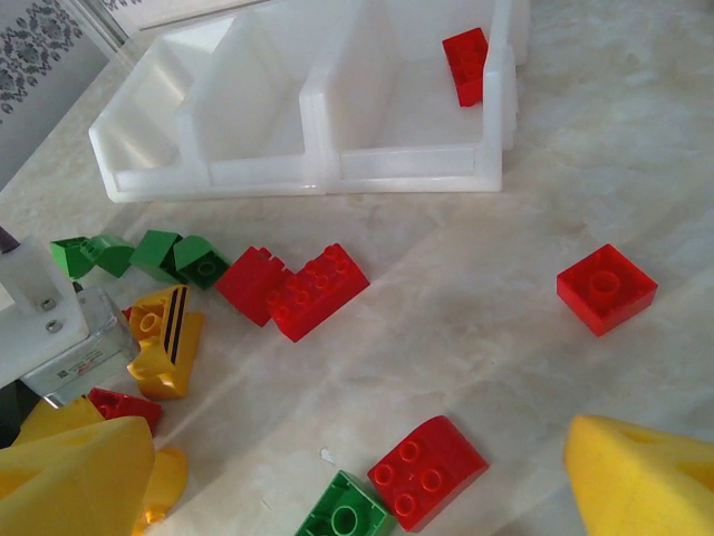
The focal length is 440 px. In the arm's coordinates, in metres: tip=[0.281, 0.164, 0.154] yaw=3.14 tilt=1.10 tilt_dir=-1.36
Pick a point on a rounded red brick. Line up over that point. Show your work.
Rounded red brick: at (427, 469)
Going straight down, the gripper lands at: (475, 511)
Error right in the picture ≈ -0.015 m
Error up in the picture ≈ 0.016 m
Picture right, in the arm's axes = (cos(yaw), sin(yaw)) = (cos(3.14), sin(3.14)) = (-1.000, 0.002)
Picture up, in the arm's axes = (-sin(yaw), cos(yaw)) = (-0.002, -1.000)
Move = error right × picture right + error up × picture up = -0.015 × (-1.000, 0.002) + 0.016 × (-0.002, -1.000) = (0.015, -0.016) m
New position = tip + move = (0.281, 0.164) + (0.015, -0.016) = (0.296, 0.148) m
Distance to move = √(0.015² + (-0.016)²) = 0.022 m
Lined up before the move (within 0.02 m)? 0.022 ≥ 0.02, so no
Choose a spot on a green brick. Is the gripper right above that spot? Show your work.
Green brick: at (344, 516)
Going straight down, the gripper lands at: (475, 511)
Error right in the picture ≈ -0.059 m
Error up in the picture ≈ 0.000 m
Picture right, in the arm's axes = (cos(yaw), sin(yaw)) = (cos(3.14), sin(3.14)) = (-1.000, 0.002)
Picture up, in the arm's axes = (-sin(yaw), cos(yaw)) = (-0.002, -1.000)
Move = error right × picture right + error up × picture up = -0.059 × (-1.000, 0.002) + 0.000 × (-0.002, -1.000) = (0.059, 0.000) m
New position = tip + move = (0.281, 0.164) + (0.059, 0.000) = (0.340, 0.164) m
Distance to move = √(0.059² + 0.000²) = 0.059 m
Lined up (within 0.02 m)? 0.059 ≥ 0.02, so no
